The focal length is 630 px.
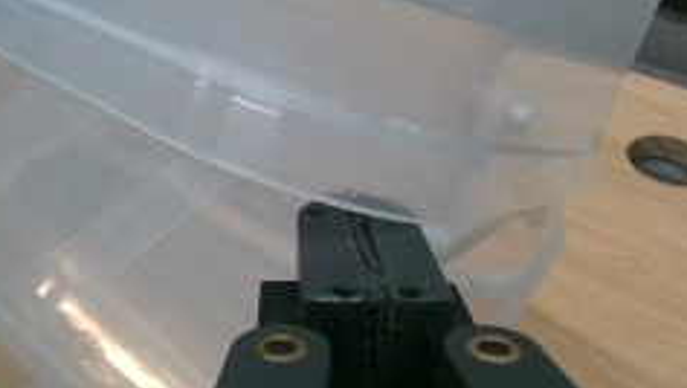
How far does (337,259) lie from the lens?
0.095m

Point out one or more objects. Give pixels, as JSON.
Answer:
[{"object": "lid", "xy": [265, 18]}]

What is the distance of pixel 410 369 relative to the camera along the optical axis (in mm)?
83

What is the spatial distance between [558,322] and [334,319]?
264 millimetres

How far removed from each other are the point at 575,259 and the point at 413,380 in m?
0.291

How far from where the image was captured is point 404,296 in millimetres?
86

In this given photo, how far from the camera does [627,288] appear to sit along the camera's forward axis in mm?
335

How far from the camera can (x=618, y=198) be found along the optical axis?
384 mm

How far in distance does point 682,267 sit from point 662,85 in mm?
177

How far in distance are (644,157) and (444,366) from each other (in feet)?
1.265

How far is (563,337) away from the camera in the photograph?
0.313 meters

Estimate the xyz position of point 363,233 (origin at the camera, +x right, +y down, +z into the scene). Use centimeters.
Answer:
(0.3, 0.7, 11.6)

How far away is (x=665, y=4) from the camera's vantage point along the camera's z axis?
5.911ft

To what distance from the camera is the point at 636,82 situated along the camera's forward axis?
0.471 metres

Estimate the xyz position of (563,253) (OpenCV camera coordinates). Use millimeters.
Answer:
(119, 33, 352)
